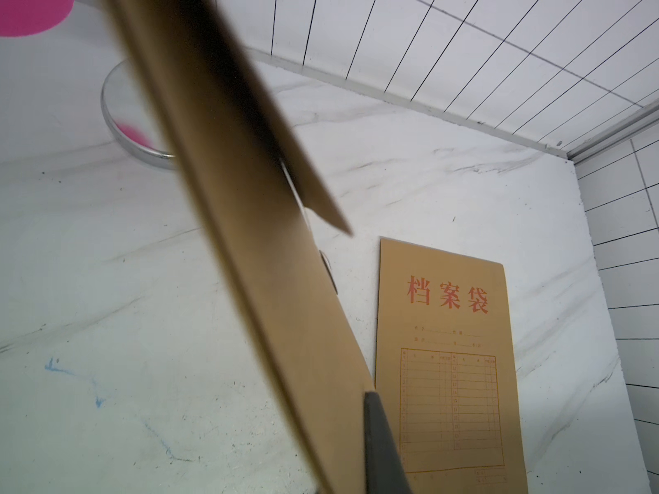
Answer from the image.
Can you tell me which is farther away, the spot at (x=182, y=274) or the spot at (x=656, y=163)?
spot at (x=656, y=163)
What distance is the spot at (x=285, y=68) from the camera at? (Unit: meters) Number only.
0.443
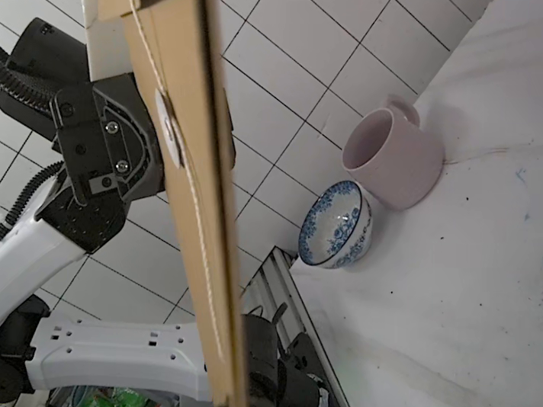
Can you tell me which is farther away, the spot at (x=428, y=401) or the spot at (x=16, y=181)?
spot at (x=16, y=181)
What distance is the spot at (x=398, y=370) from the camera at? (Unit: meters) Number only.
0.567
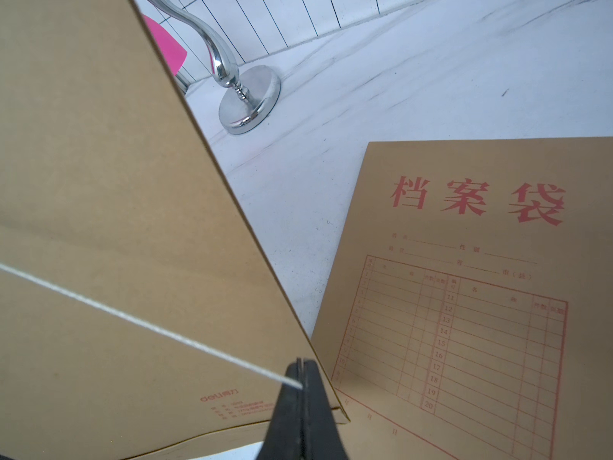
Can you tell me which is farther away, the spot at (x=461, y=247) or the spot at (x=287, y=147)?
spot at (x=287, y=147)
What distance is the spot at (x=205, y=86) from the camera at? (Unit: meters) Number only.
0.696
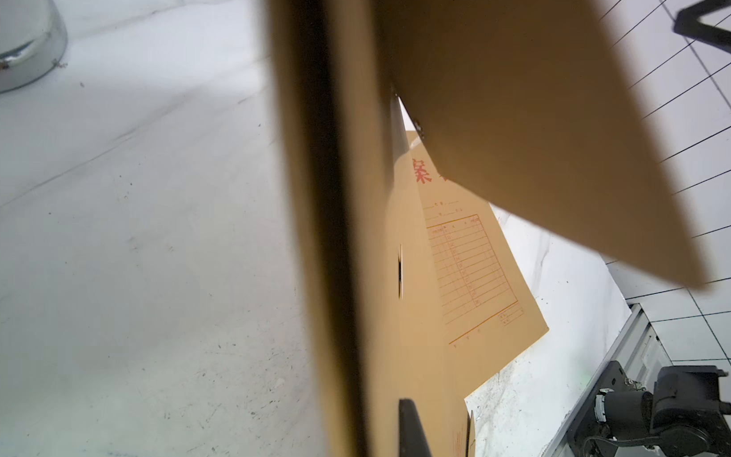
Can you tell me which is farther away, the spot at (x=479, y=260) or the spot at (x=721, y=309)?
spot at (x=721, y=309)
What distance is the spot at (x=73, y=266) from the camera at? (Unit: meters) Number only.
0.225
